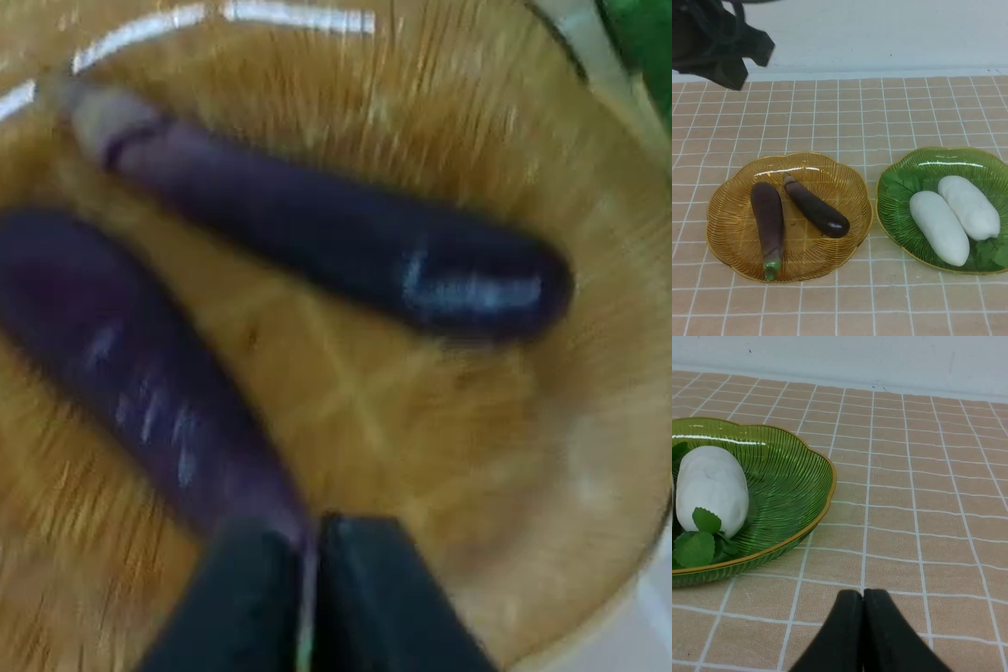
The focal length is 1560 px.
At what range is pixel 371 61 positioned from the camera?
46.4 cm

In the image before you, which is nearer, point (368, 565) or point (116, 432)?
point (368, 565)

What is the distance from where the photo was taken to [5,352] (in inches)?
17.70

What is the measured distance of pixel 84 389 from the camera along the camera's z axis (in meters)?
0.415

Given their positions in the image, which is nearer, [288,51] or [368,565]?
[368,565]

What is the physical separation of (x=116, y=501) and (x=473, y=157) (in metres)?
0.144

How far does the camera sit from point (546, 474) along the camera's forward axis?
0.443 m

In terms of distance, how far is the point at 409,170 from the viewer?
1.528ft

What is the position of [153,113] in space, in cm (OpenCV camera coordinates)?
(-5.2, -6.3, 44.0)

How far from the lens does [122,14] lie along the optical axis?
450mm

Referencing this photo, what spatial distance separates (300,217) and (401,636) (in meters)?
0.330

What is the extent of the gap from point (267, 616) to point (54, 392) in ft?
1.176

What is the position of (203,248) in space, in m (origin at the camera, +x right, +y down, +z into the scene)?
(-0.039, -0.026, 0.462)

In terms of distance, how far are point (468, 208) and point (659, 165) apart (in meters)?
0.056

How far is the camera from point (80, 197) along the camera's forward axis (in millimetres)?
460

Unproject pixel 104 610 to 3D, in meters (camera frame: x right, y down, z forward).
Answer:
(-0.063, 0.074, 0.428)

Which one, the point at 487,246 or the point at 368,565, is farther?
the point at 487,246

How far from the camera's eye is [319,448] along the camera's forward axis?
0.453m

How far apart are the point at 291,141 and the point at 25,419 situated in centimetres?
11.4

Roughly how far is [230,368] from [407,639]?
36.1 cm

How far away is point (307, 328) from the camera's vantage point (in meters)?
0.460
